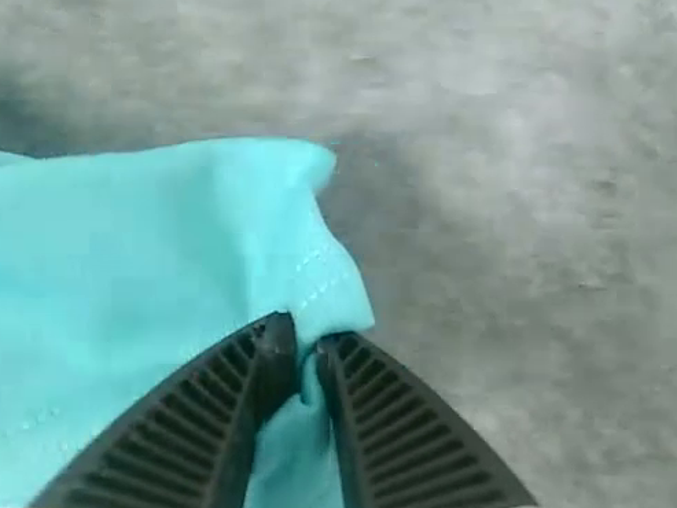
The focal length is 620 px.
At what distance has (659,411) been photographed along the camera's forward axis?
7.57 inches

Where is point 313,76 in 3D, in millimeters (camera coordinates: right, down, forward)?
(-7, -50, 174)

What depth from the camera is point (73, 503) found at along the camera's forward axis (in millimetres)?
80

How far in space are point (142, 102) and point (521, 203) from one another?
0.112 meters

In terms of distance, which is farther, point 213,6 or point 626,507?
point 626,507

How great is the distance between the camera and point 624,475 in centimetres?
19.4

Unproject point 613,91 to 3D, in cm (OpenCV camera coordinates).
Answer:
(8.0, -4.7, 17.9)

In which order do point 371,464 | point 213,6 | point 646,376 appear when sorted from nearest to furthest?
point 371,464 < point 213,6 < point 646,376

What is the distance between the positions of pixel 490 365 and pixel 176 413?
11.4 centimetres

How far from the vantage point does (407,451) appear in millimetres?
95

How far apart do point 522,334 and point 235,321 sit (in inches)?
3.47

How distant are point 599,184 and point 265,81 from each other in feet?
0.335

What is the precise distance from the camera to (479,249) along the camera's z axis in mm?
183

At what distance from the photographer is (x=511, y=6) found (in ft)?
0.571

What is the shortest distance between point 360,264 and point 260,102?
55 mm

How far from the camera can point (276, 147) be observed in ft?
0.463

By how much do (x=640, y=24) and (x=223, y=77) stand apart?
0.121 metres

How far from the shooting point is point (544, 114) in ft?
0.586

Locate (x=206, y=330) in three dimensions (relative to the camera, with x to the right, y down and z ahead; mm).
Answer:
(-32, 19, 152)

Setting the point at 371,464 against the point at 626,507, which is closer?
the point at 371,464

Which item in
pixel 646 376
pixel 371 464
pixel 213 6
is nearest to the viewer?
pixel 371 464

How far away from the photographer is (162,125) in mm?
173

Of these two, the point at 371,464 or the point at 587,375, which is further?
the point at 587,375
